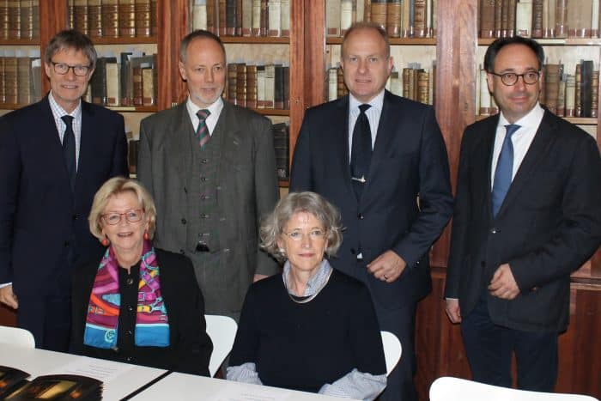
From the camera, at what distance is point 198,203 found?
3240mm

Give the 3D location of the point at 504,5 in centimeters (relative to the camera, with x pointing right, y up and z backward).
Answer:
(100, 96, -360)

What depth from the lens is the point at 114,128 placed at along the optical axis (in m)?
3.48

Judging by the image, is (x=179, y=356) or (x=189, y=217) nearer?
(x=179, y=356)

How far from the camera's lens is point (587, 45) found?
353cm

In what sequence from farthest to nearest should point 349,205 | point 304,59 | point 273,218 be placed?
point 304,59, point 349,205, point 273,218

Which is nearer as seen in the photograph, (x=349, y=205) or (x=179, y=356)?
(x=179, y=356)

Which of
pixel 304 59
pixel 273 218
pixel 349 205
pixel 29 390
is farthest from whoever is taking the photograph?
pixel 304 59

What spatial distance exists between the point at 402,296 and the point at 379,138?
68cm

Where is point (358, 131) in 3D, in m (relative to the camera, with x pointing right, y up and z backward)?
(0.25, 0.30, -3.20)

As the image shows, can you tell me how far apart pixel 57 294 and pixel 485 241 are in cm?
190

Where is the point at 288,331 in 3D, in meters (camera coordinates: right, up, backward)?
(-0.04, -0.44, -2.46)

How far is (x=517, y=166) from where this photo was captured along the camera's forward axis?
9.70 ft

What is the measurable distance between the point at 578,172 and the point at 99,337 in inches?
75.4

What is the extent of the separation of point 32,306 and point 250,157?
119 cm

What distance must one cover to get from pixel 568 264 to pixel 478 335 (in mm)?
486

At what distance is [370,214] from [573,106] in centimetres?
125

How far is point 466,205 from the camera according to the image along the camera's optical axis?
3164mm

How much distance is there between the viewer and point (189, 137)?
329cm

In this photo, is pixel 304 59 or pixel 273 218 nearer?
pixel 273 218

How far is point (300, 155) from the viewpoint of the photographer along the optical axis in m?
3.28

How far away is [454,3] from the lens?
3.59 metres

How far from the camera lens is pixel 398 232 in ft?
10.3
